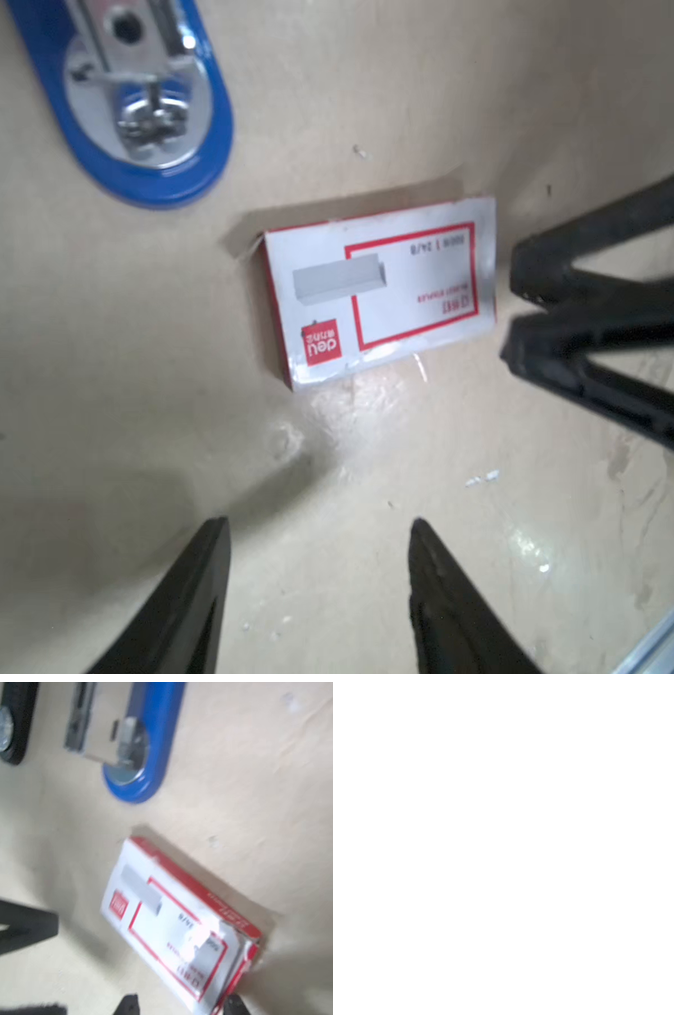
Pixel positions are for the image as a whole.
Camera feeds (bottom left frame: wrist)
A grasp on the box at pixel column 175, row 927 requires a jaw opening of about 4 cm.
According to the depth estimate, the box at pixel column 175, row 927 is 11 cm from the camera.
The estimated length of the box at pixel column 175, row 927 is 7 cm.
